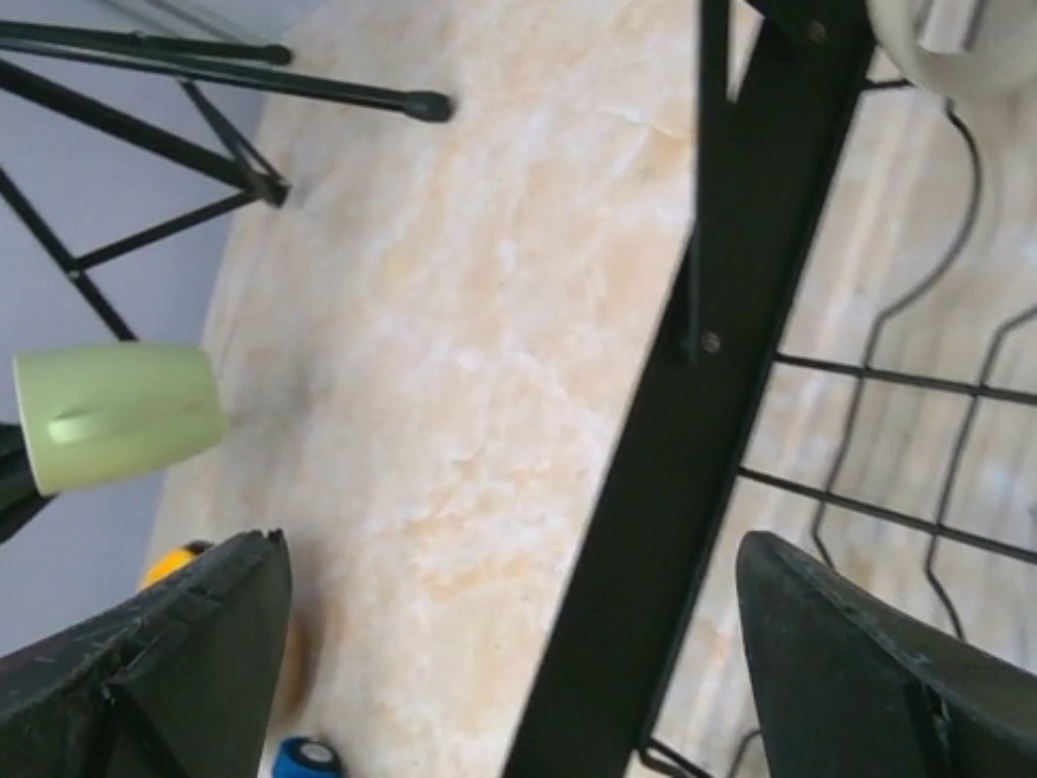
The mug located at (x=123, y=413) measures 10.2 centimetres across.
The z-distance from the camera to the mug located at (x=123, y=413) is 50.3 centimetres.
